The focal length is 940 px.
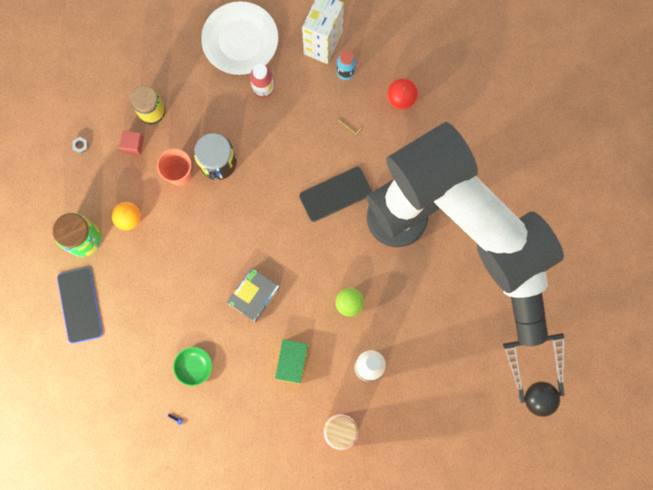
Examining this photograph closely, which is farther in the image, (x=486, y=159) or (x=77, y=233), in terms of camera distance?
(x=486, y=159)

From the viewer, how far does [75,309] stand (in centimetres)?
209.0

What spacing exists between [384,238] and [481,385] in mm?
387

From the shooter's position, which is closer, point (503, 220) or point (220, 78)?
point (503, 220)

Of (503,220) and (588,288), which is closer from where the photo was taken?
(503,220)

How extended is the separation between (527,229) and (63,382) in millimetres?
1074

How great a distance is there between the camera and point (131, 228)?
209.5 centimetres

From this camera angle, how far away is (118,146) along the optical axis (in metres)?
2.16

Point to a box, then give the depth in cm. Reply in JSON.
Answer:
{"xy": [322, 28], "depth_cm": 203.7}

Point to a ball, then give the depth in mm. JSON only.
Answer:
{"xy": [542, 398], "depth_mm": 1764}

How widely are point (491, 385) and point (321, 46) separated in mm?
840

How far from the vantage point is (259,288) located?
207.8 cm

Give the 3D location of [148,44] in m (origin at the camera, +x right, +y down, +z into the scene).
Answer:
(-0.415, -0.468, 2.201)

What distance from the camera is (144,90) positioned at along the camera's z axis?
2074mm

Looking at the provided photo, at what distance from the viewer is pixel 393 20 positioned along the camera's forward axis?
7.252ft

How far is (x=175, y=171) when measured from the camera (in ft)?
7.04

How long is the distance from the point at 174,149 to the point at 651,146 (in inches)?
42.68

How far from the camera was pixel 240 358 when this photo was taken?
208.1 cm

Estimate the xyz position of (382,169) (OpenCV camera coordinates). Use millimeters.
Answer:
(128, -172, 2151)
